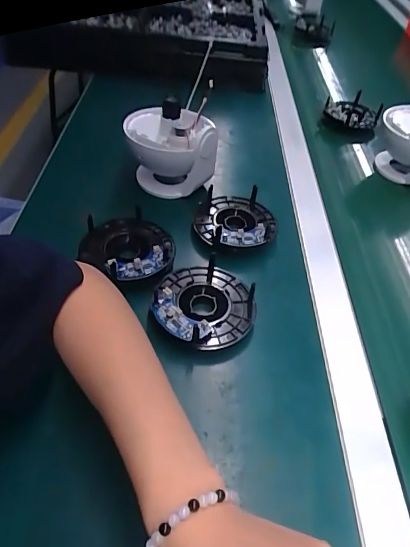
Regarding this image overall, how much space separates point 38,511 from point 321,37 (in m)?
1.300

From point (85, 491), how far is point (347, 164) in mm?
586

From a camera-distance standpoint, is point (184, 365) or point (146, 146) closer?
point (184, 365)

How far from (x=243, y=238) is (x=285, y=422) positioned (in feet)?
0.673

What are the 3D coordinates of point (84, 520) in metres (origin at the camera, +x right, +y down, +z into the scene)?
(-0.086, 0.178, 0.296)

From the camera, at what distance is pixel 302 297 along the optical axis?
1.532ft

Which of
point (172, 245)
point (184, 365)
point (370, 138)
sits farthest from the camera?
point (370, 138)

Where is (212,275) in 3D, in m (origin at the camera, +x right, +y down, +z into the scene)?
(0.008, 0.002, 0.442)

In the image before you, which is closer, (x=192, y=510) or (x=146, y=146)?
(x=192, y=510)

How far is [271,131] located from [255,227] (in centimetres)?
31.8

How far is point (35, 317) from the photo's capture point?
27.4 centimetres

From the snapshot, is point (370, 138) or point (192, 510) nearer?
point (192, 510)

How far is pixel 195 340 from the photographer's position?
1.233 ft

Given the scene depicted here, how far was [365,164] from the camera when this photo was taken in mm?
732

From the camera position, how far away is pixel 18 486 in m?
0.294

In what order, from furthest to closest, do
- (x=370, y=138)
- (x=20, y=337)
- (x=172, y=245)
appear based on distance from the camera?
(x=370, y=138)
(x=172, y=245)
(x=20, y=337)

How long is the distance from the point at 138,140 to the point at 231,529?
42.7 centimetres

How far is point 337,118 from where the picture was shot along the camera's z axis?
72.4 cm

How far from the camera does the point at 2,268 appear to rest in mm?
259

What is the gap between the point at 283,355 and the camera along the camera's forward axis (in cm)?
40.9

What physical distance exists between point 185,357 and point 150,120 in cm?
33.3

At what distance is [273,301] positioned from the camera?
44.7cm

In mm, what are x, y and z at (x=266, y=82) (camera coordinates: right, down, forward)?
(119, -371, 799)
